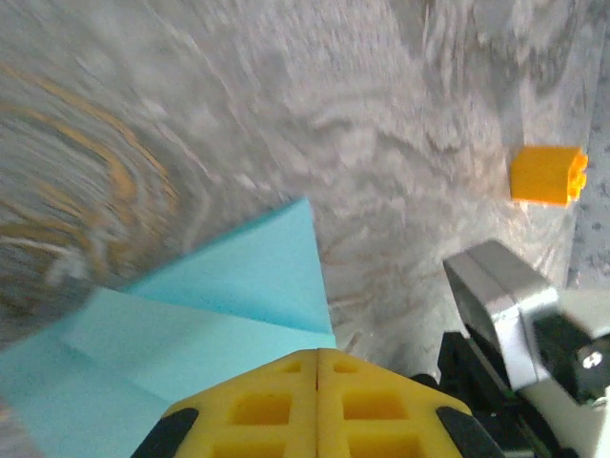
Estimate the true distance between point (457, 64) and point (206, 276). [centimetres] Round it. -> 17 centimetres.
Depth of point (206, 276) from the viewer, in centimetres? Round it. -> 11 centimetres.
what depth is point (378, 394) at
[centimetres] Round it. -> 7 centimetres.
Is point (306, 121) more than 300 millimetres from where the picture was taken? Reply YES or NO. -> NO.
